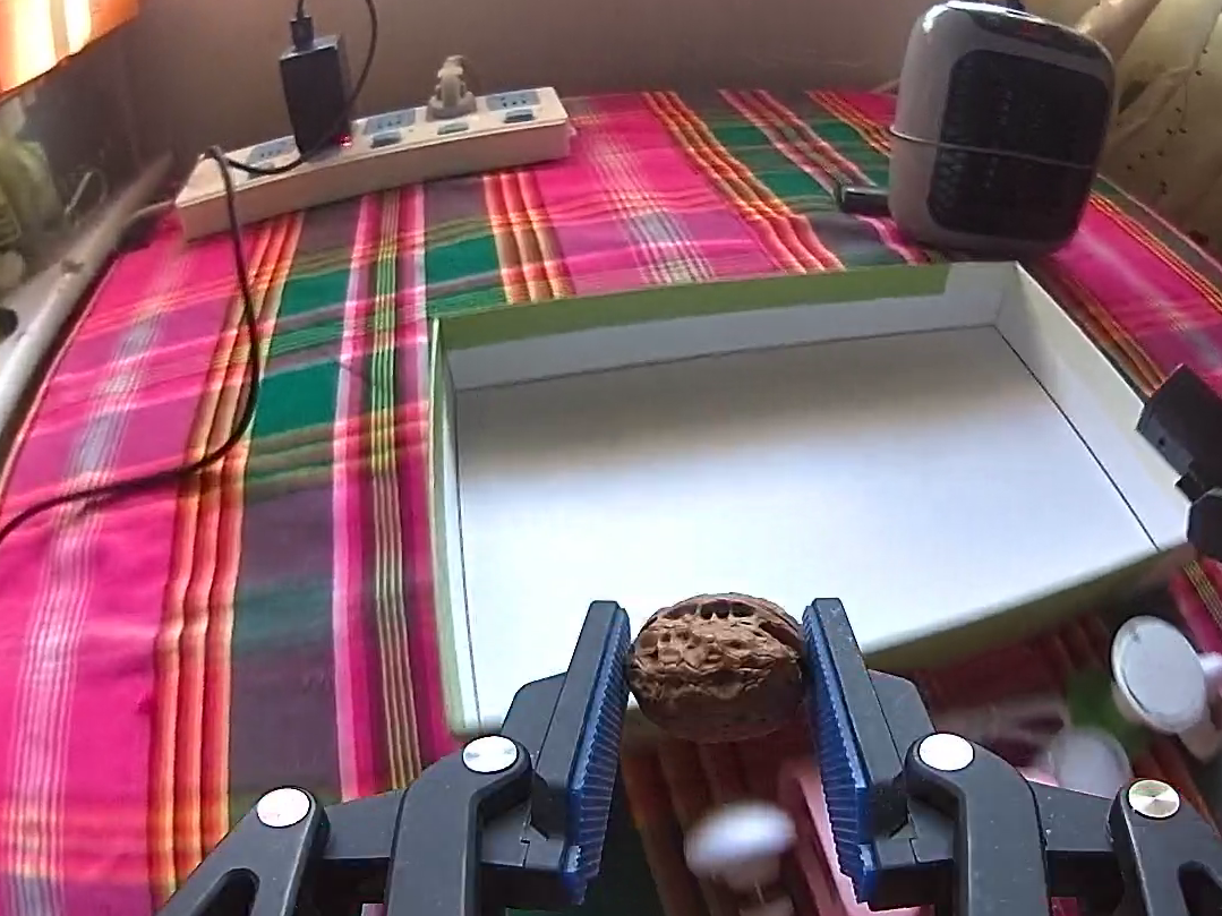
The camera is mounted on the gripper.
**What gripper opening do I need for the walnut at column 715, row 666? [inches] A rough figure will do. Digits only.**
1

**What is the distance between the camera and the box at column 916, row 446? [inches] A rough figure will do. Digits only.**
10

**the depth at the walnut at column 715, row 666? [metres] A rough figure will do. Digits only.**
0.10

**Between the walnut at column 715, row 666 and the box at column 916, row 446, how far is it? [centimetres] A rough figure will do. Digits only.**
16

